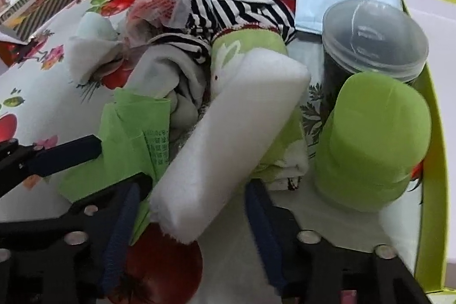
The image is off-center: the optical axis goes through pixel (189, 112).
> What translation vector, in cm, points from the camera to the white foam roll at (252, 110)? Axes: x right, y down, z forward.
[2.7, -0.3, 11.5]
